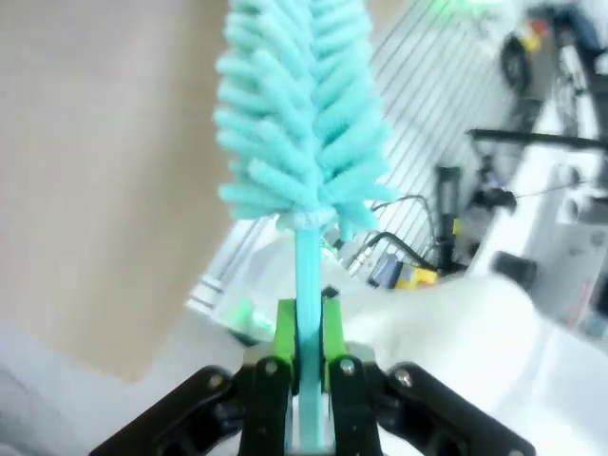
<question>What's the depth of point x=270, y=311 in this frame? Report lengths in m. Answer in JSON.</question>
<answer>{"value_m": 0.55}</answer>
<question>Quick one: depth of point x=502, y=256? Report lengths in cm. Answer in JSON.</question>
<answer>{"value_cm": 73}</answer>
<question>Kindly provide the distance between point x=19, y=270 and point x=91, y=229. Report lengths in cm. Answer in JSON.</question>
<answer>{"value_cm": 10}</answer>
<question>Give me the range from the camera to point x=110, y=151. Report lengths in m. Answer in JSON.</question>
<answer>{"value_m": 0.30}</answer>
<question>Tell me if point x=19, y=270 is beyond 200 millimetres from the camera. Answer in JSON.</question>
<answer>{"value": true}</answer>
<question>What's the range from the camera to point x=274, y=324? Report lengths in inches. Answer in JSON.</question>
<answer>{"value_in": 22}</answer>
